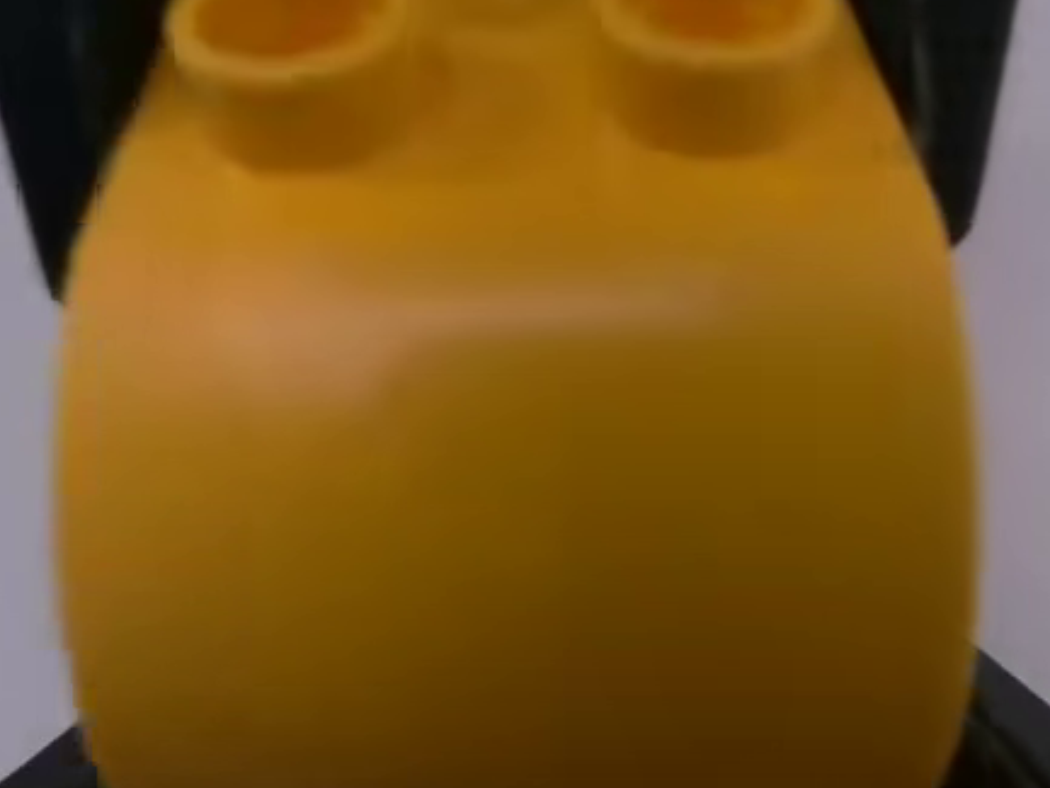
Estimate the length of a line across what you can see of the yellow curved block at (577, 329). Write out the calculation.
Real span ≈ 3.4 cm
Edge pixels: (64, 329), (963, 329)
Apparent span = 963 - 64 = 899 px
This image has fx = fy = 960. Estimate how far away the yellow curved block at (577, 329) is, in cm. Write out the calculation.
Distance = focal length * real span / apparent span = 960 * 3.4 / 899 = 3.6 cm
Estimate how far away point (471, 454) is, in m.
0.036
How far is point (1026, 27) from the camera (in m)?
0.165
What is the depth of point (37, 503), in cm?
12.3
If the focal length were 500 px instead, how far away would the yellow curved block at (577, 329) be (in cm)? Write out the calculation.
Distance = focal length * real span / apparent span = 500 * 3.4 / 899 = 1.9 cm
